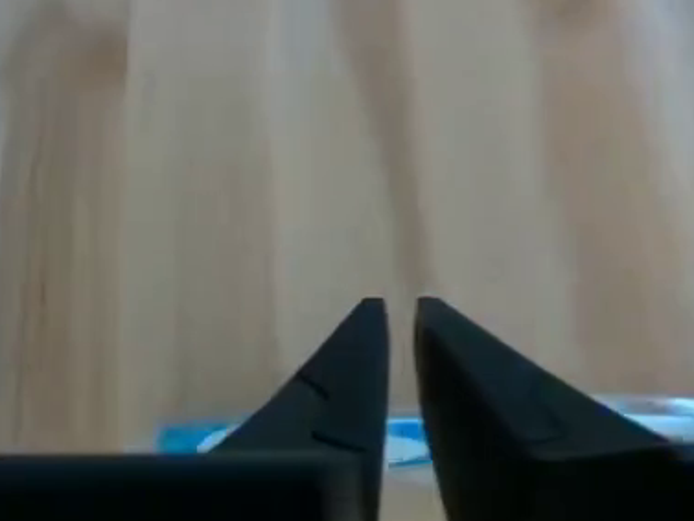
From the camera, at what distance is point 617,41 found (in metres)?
0.208

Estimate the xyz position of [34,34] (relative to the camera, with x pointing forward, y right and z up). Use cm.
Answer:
(17.7, -9.4, 6.8)

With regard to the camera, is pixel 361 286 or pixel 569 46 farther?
pixel 569 46

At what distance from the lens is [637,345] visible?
0.612ft

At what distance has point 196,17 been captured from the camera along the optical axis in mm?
186

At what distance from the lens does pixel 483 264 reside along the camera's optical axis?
0.602 feet

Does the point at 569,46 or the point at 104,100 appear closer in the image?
the point at 104,100

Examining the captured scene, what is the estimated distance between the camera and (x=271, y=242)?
0.174 meters

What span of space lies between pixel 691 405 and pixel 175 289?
0.523 ft

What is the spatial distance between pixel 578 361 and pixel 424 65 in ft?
0.347

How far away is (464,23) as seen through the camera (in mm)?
200

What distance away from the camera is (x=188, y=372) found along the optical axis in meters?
0.163

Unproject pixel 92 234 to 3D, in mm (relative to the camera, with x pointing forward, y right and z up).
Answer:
(168, -71, 7)

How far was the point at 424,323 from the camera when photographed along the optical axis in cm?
9.6

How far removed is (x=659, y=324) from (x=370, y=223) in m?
0.098

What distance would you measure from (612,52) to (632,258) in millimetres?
75

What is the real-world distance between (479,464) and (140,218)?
12.7 centimetres

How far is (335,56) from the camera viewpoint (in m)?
0.190

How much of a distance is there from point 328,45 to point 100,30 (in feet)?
0.231

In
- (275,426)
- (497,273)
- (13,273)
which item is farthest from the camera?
(497,273)

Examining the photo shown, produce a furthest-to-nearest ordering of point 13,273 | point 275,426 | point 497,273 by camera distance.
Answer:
point 497,273 > point 13,273 > point 275,426

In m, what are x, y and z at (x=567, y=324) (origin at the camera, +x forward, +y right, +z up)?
(0.184, 0.068, -0.020)

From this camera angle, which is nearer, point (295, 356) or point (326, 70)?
point (295, 356)
